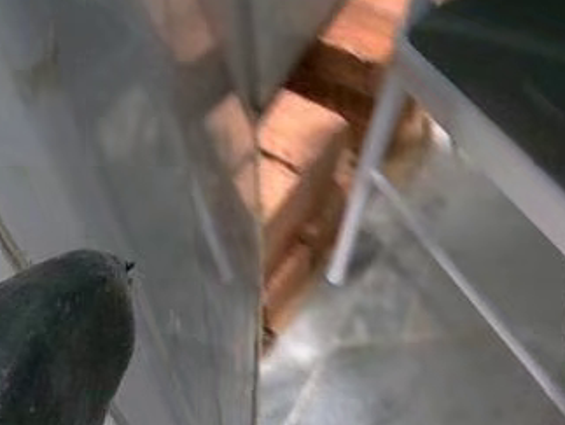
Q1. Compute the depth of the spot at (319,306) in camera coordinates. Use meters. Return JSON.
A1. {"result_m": 0.904}

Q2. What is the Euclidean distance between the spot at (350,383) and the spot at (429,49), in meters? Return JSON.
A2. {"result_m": 0.426}

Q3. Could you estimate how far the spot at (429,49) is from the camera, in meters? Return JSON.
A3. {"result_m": 0.581}

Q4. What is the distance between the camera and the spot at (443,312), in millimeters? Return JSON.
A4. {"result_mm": 890}

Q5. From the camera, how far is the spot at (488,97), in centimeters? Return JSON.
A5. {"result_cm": 53.6}

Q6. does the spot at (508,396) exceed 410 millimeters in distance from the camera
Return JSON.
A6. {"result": true}

